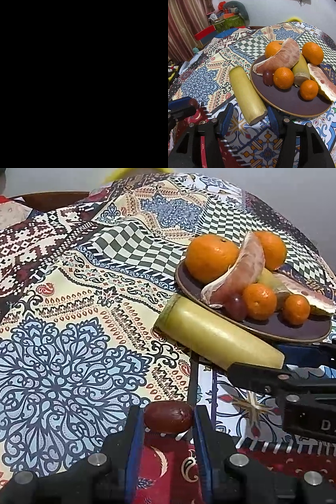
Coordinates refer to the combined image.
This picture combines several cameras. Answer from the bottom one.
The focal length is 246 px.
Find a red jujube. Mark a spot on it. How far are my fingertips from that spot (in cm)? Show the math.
Where the fingertips would meet: pixel (169, 415), depth ≈ 13.1 cm
Red jujube: pixel (168, 417), depth ≈ 11.6 cm
Forward = object depth - fingertip depth = 11.6 - 13.1 = -1.5 cm
Right of the fingertips ≈ 0.0 cm
Down from the fingertips ≈ -0.3 cm
Distance = sqrt(forward^2 + right^2 + down^2) = sqrt((-1.5)^2 + 0.0^2 + (-0.3)^2) = 1.5 cm
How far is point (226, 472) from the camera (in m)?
0.07
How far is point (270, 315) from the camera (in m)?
0.23
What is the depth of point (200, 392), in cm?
17.9
